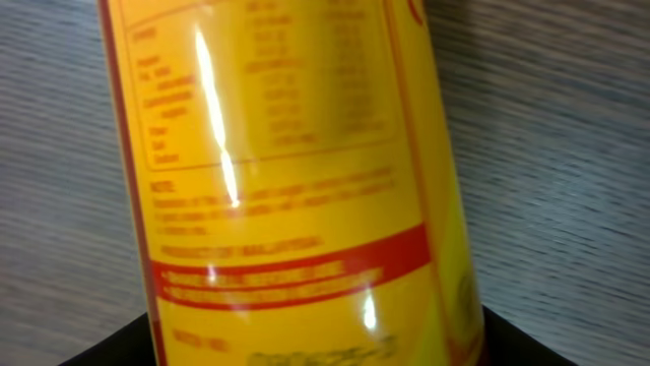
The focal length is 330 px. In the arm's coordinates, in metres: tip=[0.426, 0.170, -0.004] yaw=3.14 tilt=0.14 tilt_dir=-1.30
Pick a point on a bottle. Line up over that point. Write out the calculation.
Bottle: pixel (308, 270)
Where the gripper would land: (322, 288)
Gap right in the picture ≈ 0.000 m
Gap up in the picture ≈ 0.033 m
Picture right, in the arm's axes = (cos(yaw), sin(yaw)) = (cos(3.14), sin(3.14)) = (-1.000, 0.002)
Picture up, in the arm's axes = (-sin(yaw), cos(yaw)) = (-0.002, -1.000)
Move = gap right · picture right + gap up · picture up = 0.000 · (-1.000, 0.002) + 0.033 · (-0.002, -1.000) = (0.000, -0.033) m
New position = tip + move = (0.426, 0.170) + (0.000, -0.033) = (0.426, 0.137) m
Distance to move = √(0.000² + (-0.033)²) = 0.033 m
Lined up already (within 0.02 m)? 0.033 ≥ 0.02, so no
